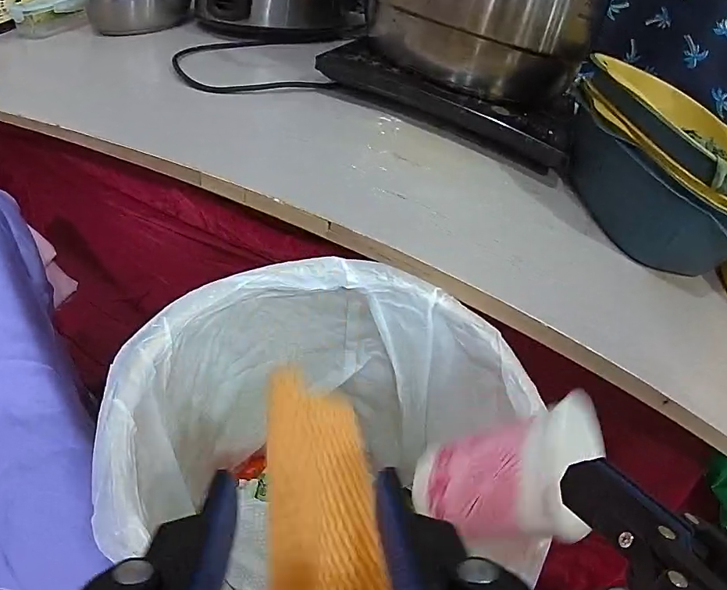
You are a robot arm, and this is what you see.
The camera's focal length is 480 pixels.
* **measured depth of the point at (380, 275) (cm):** 32.4
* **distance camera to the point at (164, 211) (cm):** 48.4
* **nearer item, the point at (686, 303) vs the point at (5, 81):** point at (686, 303)
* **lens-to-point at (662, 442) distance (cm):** 40.9
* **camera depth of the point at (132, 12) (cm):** 58.3
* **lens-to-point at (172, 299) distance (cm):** 64.2
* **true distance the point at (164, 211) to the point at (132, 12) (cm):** 38.6
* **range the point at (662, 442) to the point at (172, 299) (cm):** 64.1
